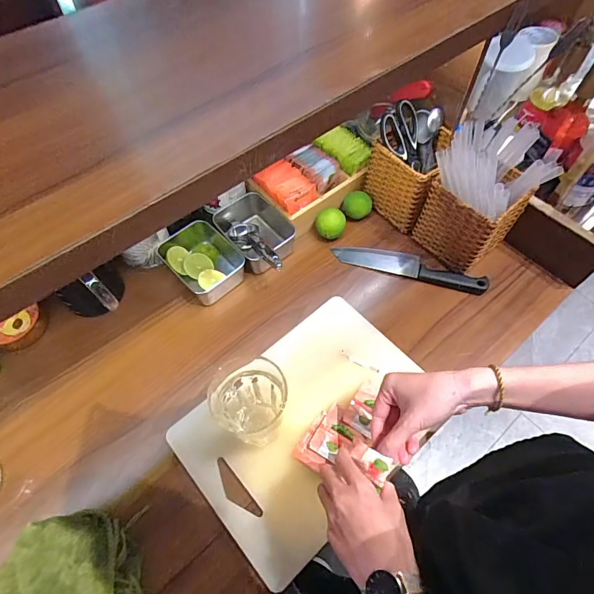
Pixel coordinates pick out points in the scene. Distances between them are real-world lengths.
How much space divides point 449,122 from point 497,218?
21.0 cm

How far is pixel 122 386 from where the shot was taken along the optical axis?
23.73 inches

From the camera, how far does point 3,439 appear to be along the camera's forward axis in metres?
0.561

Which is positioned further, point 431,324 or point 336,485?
point 431,324

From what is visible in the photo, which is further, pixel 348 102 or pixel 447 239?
pixel 447 239

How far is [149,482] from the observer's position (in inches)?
20.81

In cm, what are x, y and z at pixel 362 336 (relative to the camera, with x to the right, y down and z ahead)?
(10.4, 6.2, 62.7)

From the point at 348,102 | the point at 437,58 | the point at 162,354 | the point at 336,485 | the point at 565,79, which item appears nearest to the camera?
the point at 336,485

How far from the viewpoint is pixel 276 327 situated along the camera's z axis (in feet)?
2.163

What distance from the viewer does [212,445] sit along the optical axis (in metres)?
0.550

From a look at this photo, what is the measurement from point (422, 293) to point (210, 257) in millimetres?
377

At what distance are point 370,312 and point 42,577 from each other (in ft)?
1.816

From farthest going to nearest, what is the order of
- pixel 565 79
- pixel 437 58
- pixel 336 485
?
pixel 565 79 → pixel 437 58 → pixel 336 485

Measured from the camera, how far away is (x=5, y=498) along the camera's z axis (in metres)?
0.527

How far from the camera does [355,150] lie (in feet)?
2.386

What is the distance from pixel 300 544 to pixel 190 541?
140mm

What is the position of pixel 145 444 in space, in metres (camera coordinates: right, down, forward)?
(-0.215, 0.210, 0.561)

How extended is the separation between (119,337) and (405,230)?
0.532m

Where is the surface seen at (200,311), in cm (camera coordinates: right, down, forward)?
(-16.1, 2.4, 66.1)

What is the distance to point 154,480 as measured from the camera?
20.90 inches

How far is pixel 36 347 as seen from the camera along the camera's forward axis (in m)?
0.629

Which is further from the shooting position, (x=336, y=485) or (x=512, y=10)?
(x=512, y=10)

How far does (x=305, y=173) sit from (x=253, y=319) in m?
0.278
